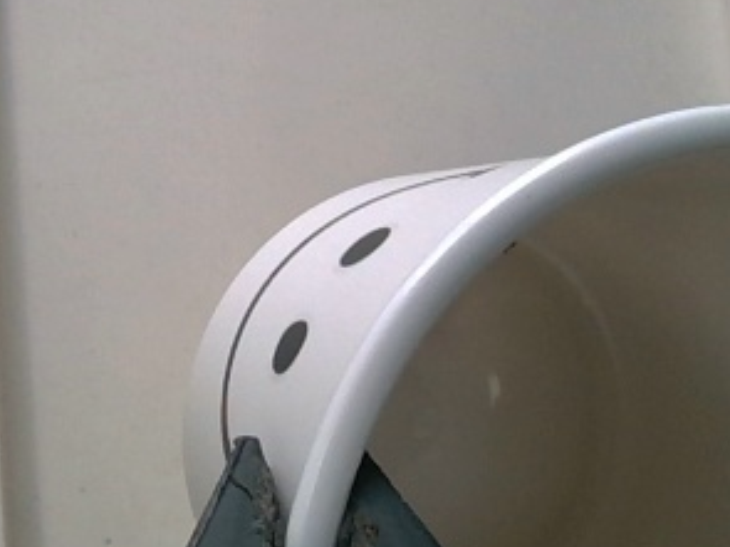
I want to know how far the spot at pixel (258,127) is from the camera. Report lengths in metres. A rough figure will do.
0.24
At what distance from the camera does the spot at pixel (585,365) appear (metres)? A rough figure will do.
0.18
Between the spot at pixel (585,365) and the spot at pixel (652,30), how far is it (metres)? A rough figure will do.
0.15
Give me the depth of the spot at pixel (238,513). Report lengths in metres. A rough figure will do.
0.08
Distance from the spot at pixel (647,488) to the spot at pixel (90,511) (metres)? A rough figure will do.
0.11
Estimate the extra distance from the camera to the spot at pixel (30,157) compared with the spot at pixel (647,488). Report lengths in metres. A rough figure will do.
0.04
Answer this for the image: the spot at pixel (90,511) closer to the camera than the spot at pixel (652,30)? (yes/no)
yes
